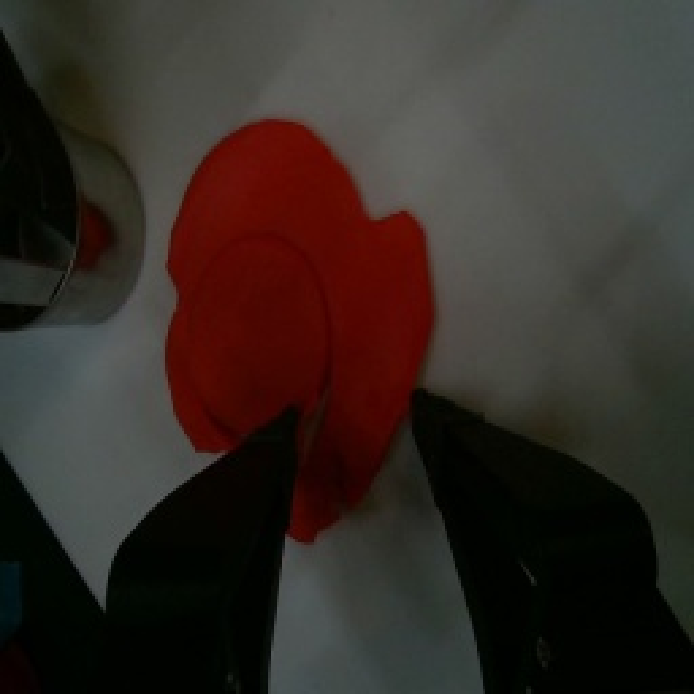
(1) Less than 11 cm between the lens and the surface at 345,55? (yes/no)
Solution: No
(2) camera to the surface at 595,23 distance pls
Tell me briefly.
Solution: About 13.4 cm from the camera.
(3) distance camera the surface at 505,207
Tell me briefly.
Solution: Roughly 14.0 cm from the viewpoint.
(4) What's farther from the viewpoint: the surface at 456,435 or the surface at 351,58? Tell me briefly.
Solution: I'd go with the surface at 351,58.
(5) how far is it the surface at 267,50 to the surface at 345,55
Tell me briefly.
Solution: Somewhere around 2.9 cm.
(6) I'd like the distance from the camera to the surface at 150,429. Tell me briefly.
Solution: I'd estimate 16.6 cm.
